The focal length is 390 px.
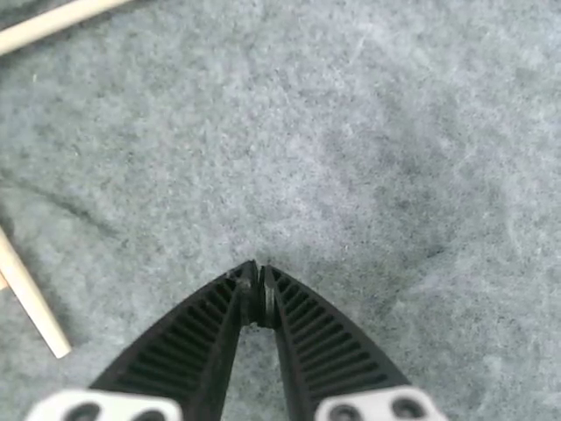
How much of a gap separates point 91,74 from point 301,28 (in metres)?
0.082

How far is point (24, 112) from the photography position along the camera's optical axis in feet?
0.447

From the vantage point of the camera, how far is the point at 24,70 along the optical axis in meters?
0.138

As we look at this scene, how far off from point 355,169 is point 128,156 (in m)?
0.085

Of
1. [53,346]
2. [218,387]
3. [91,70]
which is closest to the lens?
[218,387]

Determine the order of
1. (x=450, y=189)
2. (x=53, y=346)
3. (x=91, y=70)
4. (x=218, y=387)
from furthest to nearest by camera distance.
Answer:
(x=450, y=189)
(x=91, y=70)
(x=53, y=346)
(x=218, y=387)

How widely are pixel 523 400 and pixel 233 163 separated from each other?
0.145 meters

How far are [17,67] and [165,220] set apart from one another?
74mm

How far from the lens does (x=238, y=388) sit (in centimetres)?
13.4

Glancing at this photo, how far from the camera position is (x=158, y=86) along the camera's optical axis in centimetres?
14.7

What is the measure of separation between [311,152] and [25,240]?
0.338ft

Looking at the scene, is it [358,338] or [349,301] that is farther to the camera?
[349,301]

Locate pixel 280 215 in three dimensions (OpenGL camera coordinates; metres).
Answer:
(-0.003, -0.001, -0.148)

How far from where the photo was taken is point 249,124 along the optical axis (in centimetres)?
15.1

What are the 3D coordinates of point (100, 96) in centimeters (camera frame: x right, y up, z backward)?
(-6.8, 4.2, -14.3)

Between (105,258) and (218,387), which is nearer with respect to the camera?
(218,387)

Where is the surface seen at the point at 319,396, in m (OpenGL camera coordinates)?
(0.006, -0.037, -0.080)

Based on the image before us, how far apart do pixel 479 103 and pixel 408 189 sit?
0.053 meters

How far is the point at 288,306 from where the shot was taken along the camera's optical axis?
0.111m

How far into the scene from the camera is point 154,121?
0.474ft

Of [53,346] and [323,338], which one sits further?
[53,346]

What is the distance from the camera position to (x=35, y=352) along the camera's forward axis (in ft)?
0.406

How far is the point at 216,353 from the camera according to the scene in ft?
0.297
